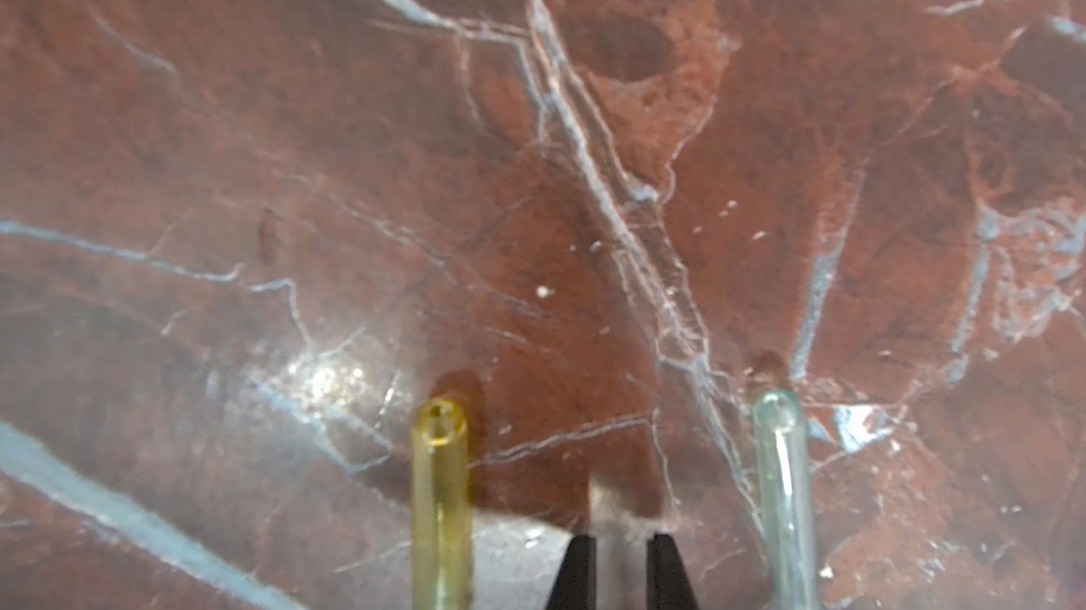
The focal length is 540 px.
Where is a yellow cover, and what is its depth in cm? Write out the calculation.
Location: (443, 537)
Opposite edges: (411, 536), (471, 535)
Size in the image = sqrt((471 - 411)^2 + (536 - 535)^2) = 60 px
True size ≈ 1.0 cm
Depth = focal length * true size / size in the image = 540 * 1.0 / 60 = 9.0 cm
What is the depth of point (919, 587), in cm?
11.7
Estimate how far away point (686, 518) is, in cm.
10.5
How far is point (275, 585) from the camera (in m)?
0.10
